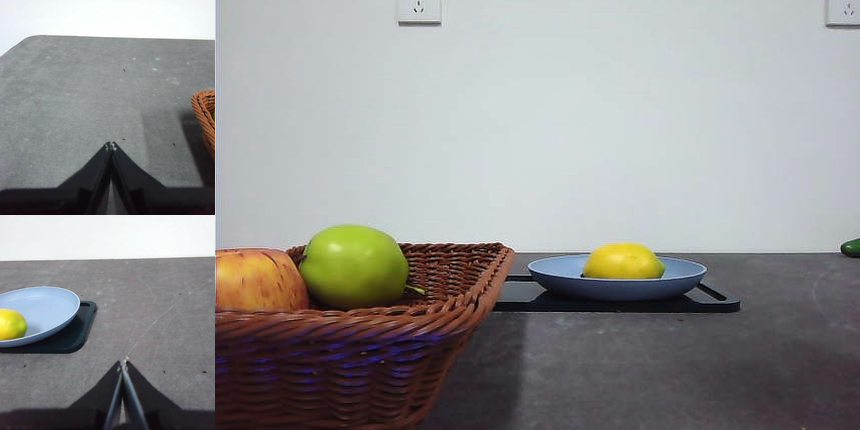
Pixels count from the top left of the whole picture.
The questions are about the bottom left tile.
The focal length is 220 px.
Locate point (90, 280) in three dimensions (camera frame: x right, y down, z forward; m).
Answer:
(-0.045, -0.115, 0.608)

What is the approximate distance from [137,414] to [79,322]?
0.34 m

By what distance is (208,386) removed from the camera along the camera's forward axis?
26.7 cm

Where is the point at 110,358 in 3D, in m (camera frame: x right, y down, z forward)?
(0.005, 0.053, 0.329)

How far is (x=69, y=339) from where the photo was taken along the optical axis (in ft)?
1.20

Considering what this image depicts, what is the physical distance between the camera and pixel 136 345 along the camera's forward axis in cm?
34.9

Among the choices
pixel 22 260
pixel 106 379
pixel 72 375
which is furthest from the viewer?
pixel 22 260

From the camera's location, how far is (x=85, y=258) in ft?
2.57

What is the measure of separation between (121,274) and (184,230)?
0.874ft

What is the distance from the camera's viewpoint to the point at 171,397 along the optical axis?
25.9cm

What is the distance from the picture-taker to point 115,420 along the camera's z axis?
100mm

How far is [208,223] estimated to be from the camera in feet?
2.22

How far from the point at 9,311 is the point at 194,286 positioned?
40.4cm

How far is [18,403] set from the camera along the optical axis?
27.3 centimetres

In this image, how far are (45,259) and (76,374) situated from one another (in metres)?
0.60

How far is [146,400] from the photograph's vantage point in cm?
8.4

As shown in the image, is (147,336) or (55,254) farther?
(55,254)

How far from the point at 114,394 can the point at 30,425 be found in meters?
0.04

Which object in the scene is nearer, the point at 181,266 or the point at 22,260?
the point at 181,266

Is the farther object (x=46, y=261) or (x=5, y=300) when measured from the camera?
(x=46, y=261)

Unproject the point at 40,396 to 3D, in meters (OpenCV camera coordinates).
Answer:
(-0.082, 0.091, 0.279)

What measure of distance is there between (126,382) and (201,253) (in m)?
0.74

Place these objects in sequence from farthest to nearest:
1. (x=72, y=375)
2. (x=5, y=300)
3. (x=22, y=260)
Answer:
(x=22, y=260) > (x=5, y=300) > (x=72, y=375)
